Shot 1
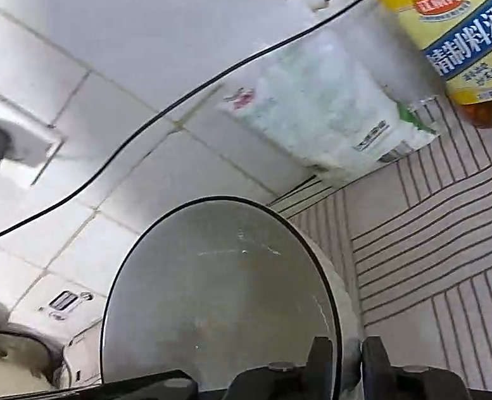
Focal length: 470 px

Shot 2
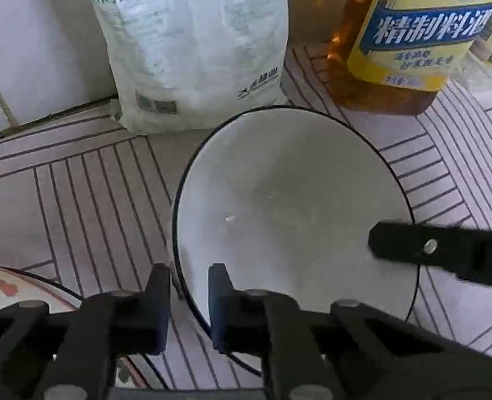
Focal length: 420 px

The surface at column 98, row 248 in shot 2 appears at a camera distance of 203 mm.
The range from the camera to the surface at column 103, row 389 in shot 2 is 61 mm.
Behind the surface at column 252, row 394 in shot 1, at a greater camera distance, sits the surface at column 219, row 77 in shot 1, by 289 mm.
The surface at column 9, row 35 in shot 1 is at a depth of 337 mm.
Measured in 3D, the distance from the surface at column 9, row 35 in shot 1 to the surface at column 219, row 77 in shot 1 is 184 mm.
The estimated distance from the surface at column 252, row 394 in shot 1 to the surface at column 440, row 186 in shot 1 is 277 mm.
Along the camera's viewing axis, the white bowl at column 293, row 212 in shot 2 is 189 mm out.
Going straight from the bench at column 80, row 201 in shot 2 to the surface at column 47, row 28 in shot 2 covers 100 mm.
